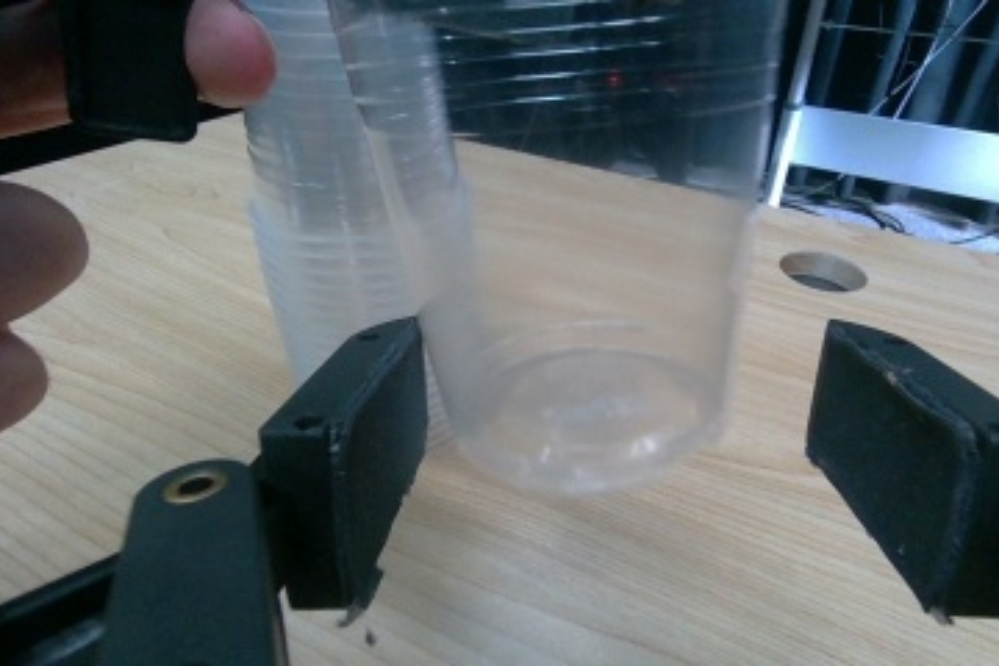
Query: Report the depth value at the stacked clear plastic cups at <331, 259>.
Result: It's roughly 176mm from the lens.
